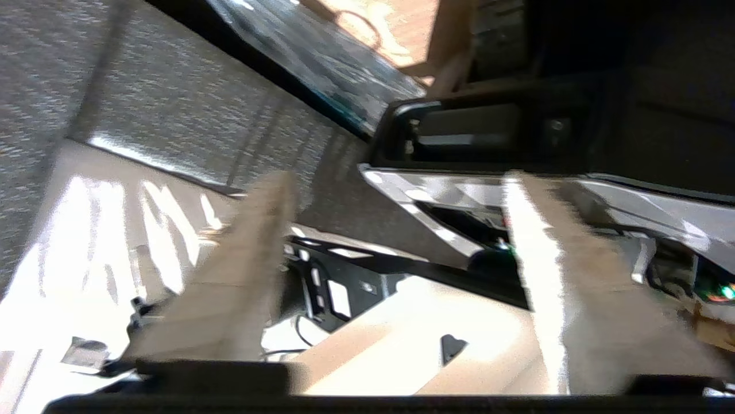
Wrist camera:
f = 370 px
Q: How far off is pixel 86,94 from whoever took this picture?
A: Roughly 48.5 centimetres
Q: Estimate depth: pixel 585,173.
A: Roughly 23.1 centimetres
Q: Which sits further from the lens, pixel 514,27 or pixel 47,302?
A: Pixel 47,302
